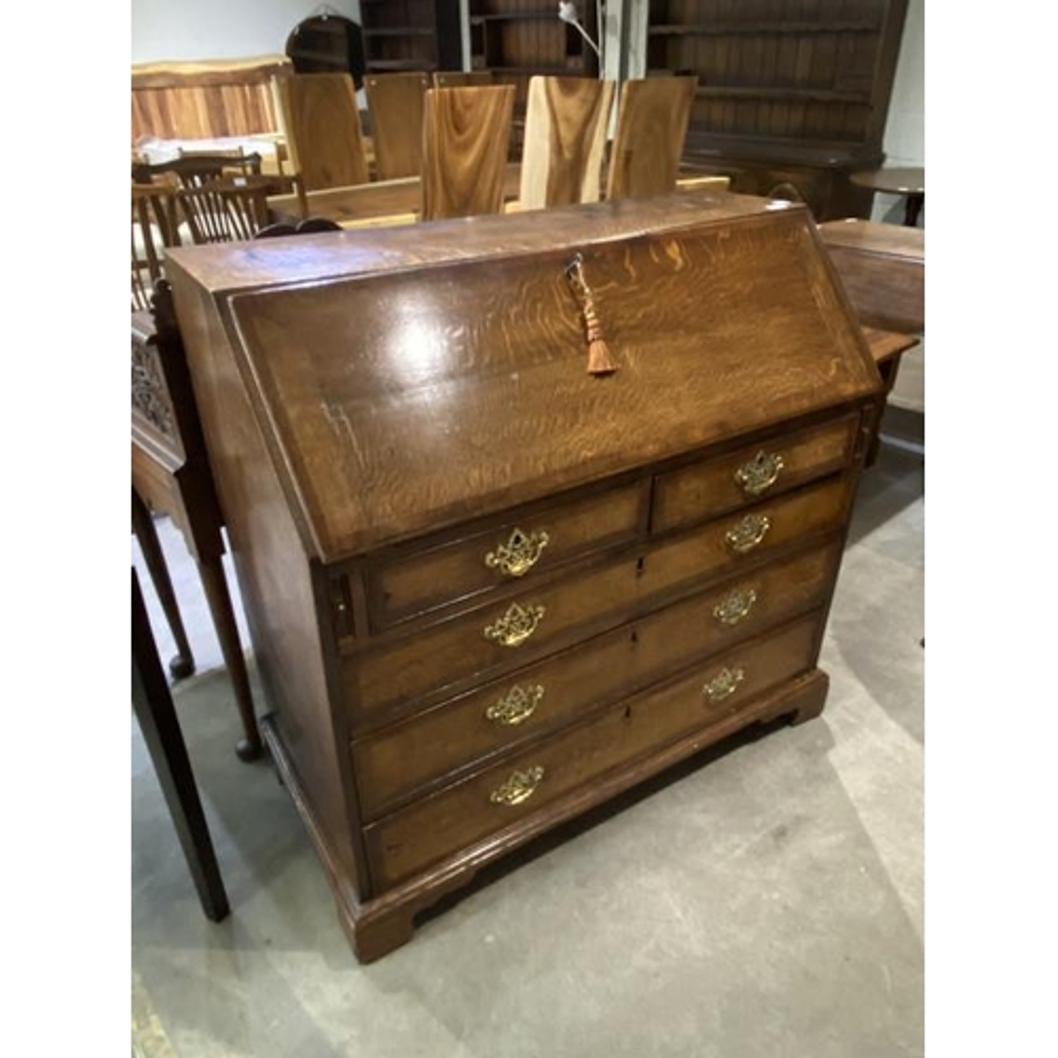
For my lab report, what is the width of the wooden cabinet at pixel (525, 511)?

~3.3 feet

How far is the long drawer at pixel (585, 599) from me, looking through this camera?

~5.0 feet

Roughly how long would you say the orange tassel at pixel (591, 322) is?

~0.5 feet

